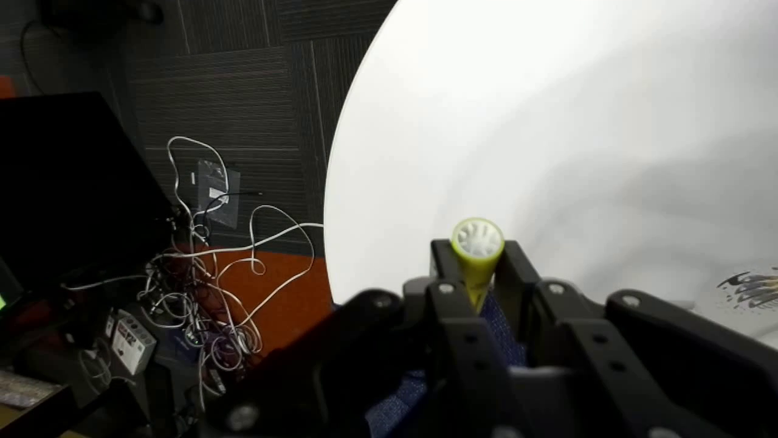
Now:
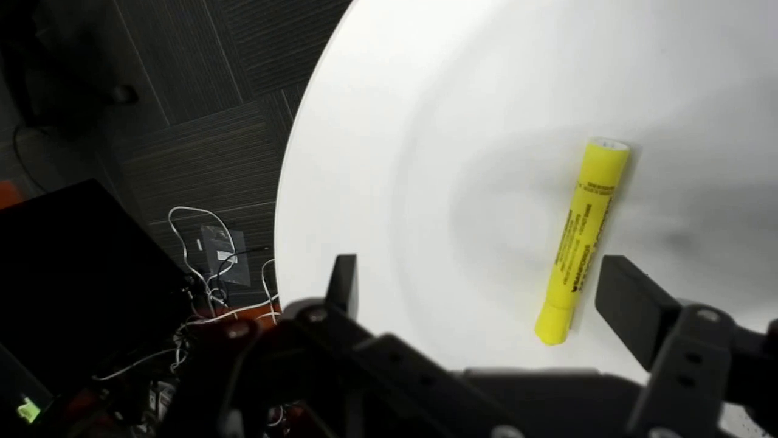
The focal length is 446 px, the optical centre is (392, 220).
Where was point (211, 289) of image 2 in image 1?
[195, 225]
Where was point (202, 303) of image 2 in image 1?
[183, 237]
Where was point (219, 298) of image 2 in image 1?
[201, 235]
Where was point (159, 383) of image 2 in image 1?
[120, 311]
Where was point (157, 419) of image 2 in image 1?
[109, 348]
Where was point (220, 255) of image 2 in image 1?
[212, 193]
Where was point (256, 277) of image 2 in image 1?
[243, 221]
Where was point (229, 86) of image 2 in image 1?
[259, 26]
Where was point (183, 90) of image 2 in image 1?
[211, 21]
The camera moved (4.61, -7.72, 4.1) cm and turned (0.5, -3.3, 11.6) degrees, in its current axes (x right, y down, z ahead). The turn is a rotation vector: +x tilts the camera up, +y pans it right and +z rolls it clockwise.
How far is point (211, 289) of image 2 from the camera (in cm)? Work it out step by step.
Same point in image 1: (195, 225)
Lens distortion: small
With the camera's turn undone = (195, 225) rotated by (-0.5, 3.3, -11.6) degrees = (230, 265)
Disparity in y = 265 - 289 = -24 px
Pixels from centre = 265 - 220 = 45 px
Depth = (focal length × move down - pixels from centre × move ahead) / disparity = (446 × (-7.72) - 45 × 4.1) / (-24) = (-3443.12 - 184.5) / (-24) = -3627.62 / (-24) = 151.2 cm
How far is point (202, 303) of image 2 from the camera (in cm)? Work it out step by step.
Same point in image 1: (183, 237)
Lens distortion: small
With the camera's turn undone = (183, 237) rotated by (-0.5, 3.3, -11.6) degrees = (221, 279)
Disparity in y = 279 - 303 = -24 px
Pixels from centre = 279 - 220 = 59 px
Depth = (focal length × move down - pixels from centre × move ahead) / disparity = (446 × (-7.72) - 59 × 4.1) / (-24) = (-3443.12 - 241.9) / (-24) = -3685.02 / (-24) = 153.5 cm
